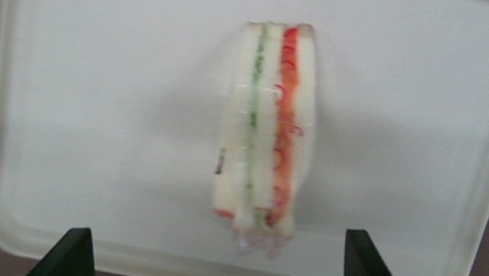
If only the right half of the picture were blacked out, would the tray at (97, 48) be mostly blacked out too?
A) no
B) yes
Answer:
A) no
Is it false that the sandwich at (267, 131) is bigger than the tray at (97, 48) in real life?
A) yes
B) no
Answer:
A) yes
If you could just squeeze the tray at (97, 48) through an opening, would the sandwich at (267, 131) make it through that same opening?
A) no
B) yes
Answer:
B) yes
